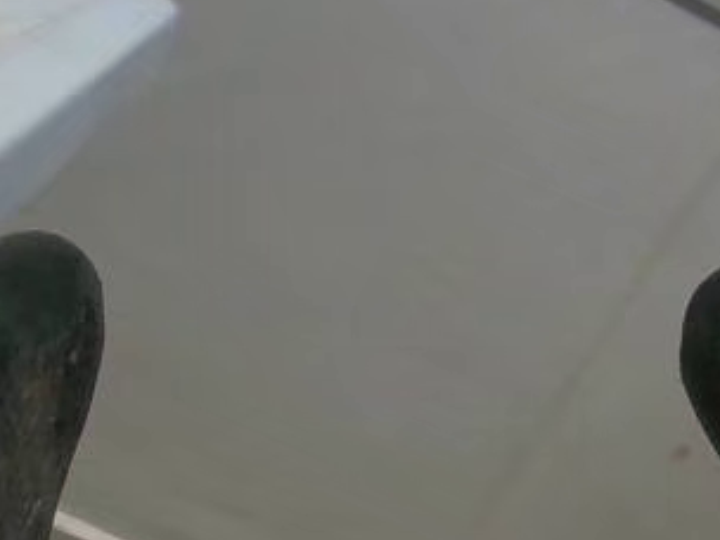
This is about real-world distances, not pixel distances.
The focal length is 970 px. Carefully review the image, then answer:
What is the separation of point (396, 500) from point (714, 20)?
0.508m

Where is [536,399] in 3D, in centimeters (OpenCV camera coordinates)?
(15.6, 11.5, 86.0)

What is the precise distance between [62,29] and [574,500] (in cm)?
67.9

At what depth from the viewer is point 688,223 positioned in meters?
0.784

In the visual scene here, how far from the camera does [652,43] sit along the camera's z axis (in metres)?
0.712

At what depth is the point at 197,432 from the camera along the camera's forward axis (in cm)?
88.5

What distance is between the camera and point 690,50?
71.4 cm

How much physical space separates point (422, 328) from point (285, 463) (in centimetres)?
19.0

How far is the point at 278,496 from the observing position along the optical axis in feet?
3.010

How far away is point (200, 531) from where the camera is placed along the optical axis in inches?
37.07

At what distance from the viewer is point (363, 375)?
85.3 centimetres

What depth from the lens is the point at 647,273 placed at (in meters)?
0.807

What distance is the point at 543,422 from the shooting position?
871 millimetres

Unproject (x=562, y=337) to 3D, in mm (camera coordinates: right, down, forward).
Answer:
(174, 58, 834)

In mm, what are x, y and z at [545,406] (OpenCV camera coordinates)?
(165, 121, 863)
